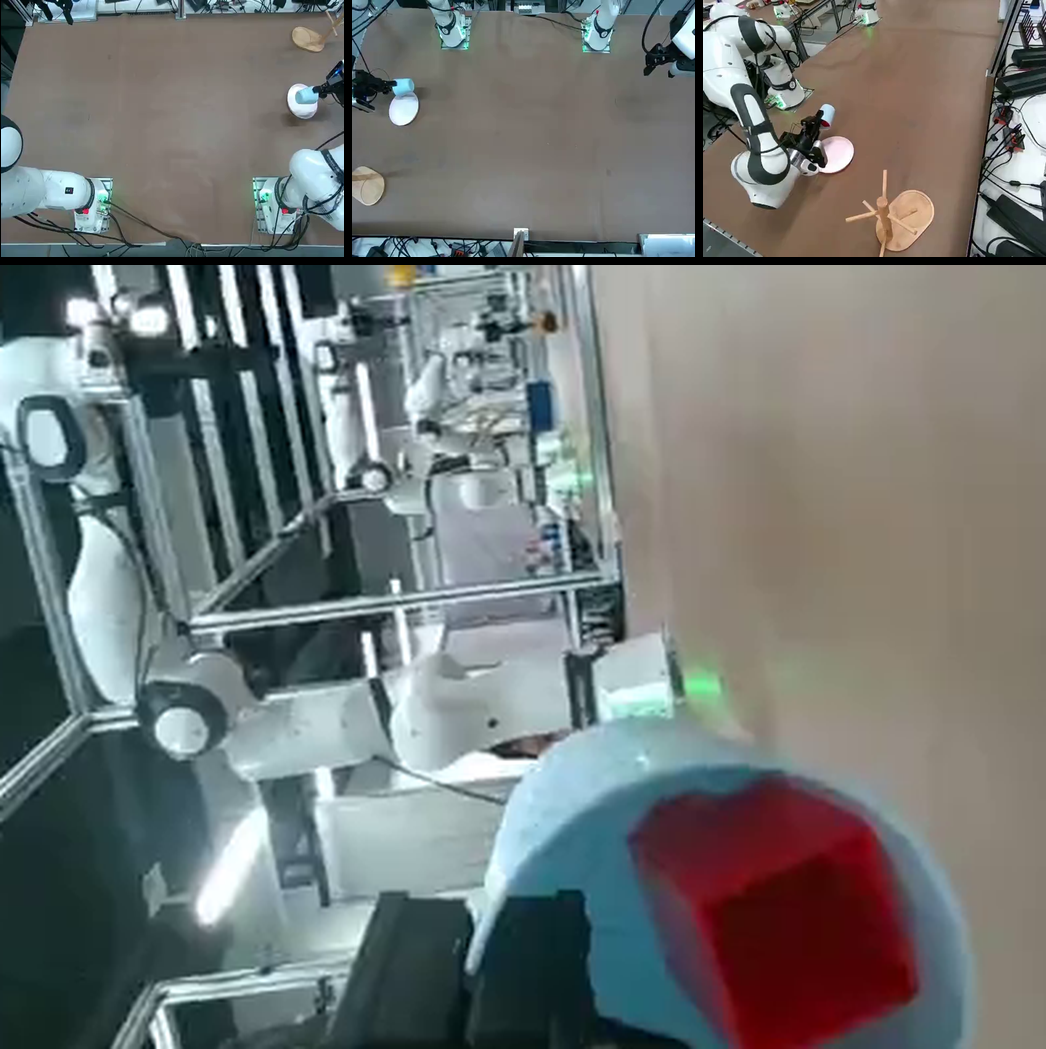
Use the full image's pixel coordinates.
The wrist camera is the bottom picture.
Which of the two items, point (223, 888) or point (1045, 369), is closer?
point (1045, 369)

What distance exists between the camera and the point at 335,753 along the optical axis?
138.5cm

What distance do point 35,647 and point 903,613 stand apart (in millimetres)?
5000

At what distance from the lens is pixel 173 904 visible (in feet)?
17.969

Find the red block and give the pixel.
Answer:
[783, 896]

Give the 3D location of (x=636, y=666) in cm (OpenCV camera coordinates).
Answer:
(15.4, 1.2, 137.8)

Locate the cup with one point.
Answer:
[605,822]

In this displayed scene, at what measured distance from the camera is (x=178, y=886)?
18.089 ft

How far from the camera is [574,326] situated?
2.770m

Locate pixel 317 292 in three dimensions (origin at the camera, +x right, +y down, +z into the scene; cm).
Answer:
(-121.5, -214.8, 598.7)

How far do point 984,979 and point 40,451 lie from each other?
1223 mm

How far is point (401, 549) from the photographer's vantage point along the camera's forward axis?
6.411 metres

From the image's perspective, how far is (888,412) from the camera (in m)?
0.463

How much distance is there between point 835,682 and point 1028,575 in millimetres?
267

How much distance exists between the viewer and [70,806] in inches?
185.21

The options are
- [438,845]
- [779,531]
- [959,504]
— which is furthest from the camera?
[438,845]

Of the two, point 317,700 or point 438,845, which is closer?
point 317,700

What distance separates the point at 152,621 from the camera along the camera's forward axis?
1419 mm

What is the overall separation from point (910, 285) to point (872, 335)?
5.2cm
